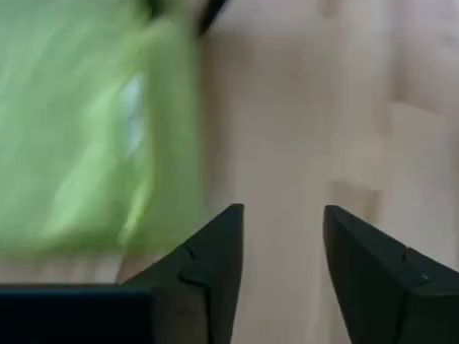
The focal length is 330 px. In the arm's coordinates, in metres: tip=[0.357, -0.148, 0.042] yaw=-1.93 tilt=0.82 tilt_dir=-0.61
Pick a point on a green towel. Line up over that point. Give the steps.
Green towel: pixel (67, 161)
Where the gripper would land: (255, 248)
Error right in the picture ≈ -0.088 m
Error up in the picture ≈ 0.034 m
Picture right, in the arm's axes = (cos(yaw), sin(yaw)) = (cos(-1.93), sin(-1.93)) = (-0.352, -0.936)
Picture up, in the arm's axes = (-sin(yaw), cos(yaw)) = (0.936, -0.352)
Move = error right * picture right + error up * picture up = -0.088 * (-0.352, -0.936) + 0.034 * (0.936, -0.352) = (0.063, 0.070) m
New position = tip + move = (0.357, -0.148) + (0.063, 0.070) = (0.420, -0.078) m
Distance to move = sqrt(0.063^2 + 0.070^2) = 0.094 m
Lined up before the move (within 0.02 m)? 0.094 >= 0.02, so no
